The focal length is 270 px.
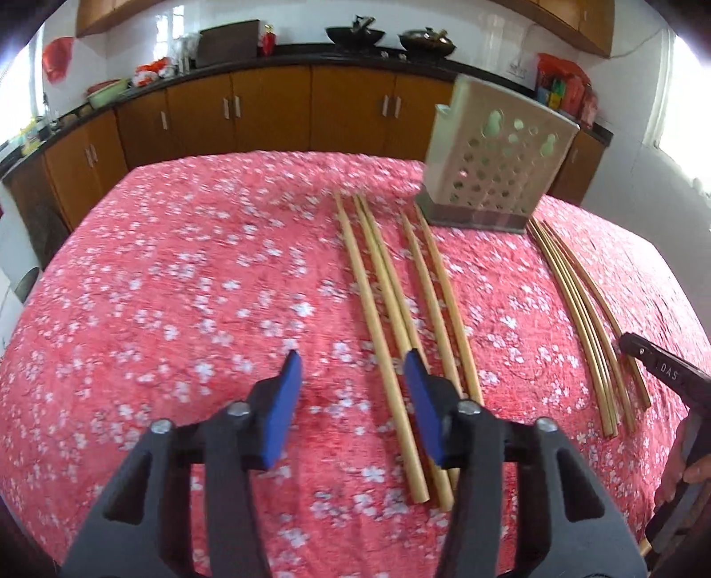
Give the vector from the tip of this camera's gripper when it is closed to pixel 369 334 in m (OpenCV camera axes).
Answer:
(0.009, -0.008, 0.033)

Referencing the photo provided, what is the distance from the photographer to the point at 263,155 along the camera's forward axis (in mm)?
326

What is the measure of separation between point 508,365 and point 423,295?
78 millimetres

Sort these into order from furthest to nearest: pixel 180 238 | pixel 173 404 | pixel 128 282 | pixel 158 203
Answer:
pixel 158 203
pixel 180 238
pixel 128 282
pixel 173 404

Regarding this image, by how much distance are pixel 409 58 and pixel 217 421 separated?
1.59 m

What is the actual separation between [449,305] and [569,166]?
188.3cm

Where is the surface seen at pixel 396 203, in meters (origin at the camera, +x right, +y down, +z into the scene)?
(0.043, -0.089, 0.268)

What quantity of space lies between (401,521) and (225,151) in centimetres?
152.7

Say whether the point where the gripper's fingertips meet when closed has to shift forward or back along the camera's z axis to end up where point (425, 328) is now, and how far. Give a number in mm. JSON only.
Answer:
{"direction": "forward", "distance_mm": 41}

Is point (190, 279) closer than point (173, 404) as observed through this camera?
No

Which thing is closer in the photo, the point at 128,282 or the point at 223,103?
the point at 128,282

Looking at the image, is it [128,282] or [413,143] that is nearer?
[128,282]

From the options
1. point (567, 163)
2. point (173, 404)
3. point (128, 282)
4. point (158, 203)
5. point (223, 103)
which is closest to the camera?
point (173, 404)

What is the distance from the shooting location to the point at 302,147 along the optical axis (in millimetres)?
1218

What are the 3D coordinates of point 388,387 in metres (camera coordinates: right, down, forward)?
(0.018, 0.052, 0.139)

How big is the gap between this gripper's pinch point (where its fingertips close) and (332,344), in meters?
0.03

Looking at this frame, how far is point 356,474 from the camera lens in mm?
110

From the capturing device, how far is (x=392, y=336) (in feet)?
0.54

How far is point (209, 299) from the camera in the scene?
0.17 m

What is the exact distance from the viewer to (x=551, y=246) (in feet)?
0.83

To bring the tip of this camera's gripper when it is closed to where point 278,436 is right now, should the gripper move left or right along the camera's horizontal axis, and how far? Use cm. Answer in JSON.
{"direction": "left", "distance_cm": 2.4}

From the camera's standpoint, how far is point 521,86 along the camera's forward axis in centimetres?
128.5

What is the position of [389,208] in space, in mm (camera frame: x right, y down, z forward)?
(35, -82, 263)

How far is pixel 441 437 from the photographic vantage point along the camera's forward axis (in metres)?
0.07

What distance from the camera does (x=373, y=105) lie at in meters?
1.07

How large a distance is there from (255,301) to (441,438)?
0.466ft

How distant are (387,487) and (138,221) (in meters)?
0.33
